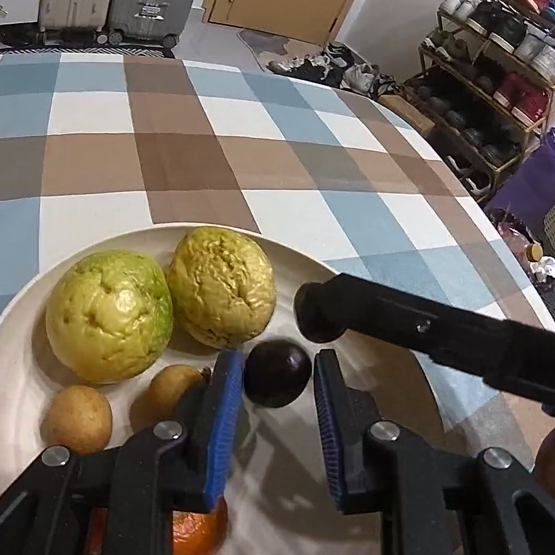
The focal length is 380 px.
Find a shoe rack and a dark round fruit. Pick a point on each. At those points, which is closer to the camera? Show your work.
Shoe rack: pixel (504, 58), depth ≈ 119.0 cm
Dark round fruit: pixel (277, 376), depth ≈ 12.3 cm
Depths: 12.3 < 119.0
Closer to the camera: dark round fruit
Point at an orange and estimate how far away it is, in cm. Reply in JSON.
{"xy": [198, 540], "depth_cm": 8.8}
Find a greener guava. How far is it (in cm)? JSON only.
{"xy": [109, 317], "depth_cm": 10.9}
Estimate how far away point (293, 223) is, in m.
0.246
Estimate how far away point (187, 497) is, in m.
0.065
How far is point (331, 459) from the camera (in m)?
0.079
